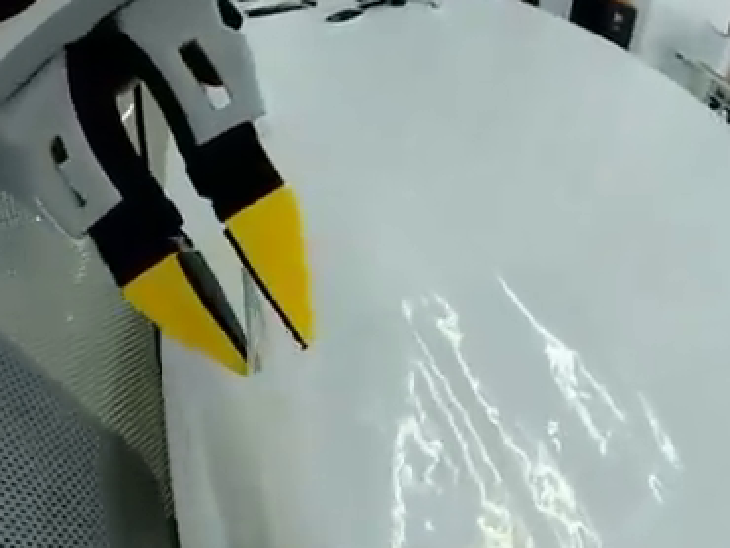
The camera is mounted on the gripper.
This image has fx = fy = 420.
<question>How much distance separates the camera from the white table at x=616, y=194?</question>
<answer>From the viewpoint of this photo, the white table at x=616, y=194 is 14.0 inches away.</answer>
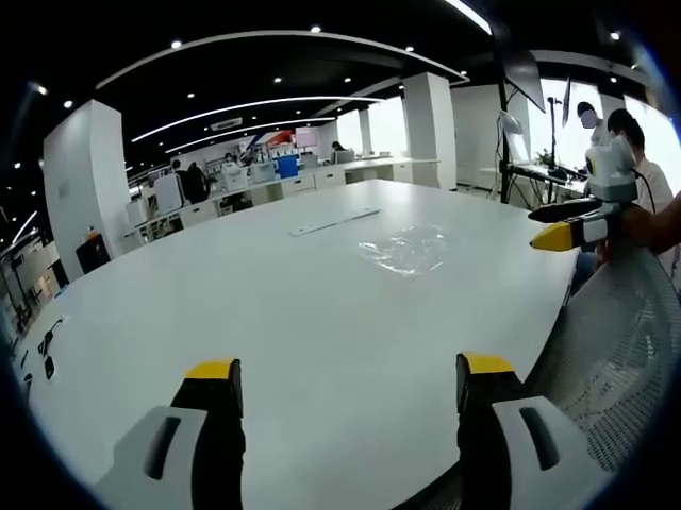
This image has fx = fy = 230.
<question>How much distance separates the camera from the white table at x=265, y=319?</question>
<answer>From the viewpoint of this photo, the white table at x=265, y=319 is 12.0 inches away.</answer>
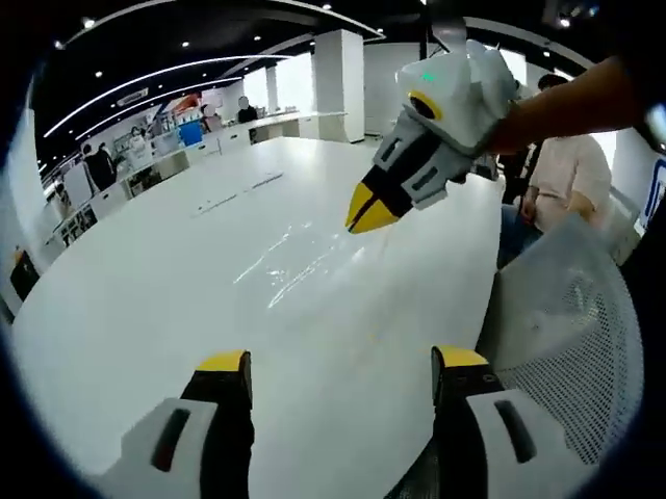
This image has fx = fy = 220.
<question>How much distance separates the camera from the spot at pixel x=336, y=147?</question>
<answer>From the viewpoint of this photo, the spot at pixel x=336, y=147 is 36.1 inches away.</answer>
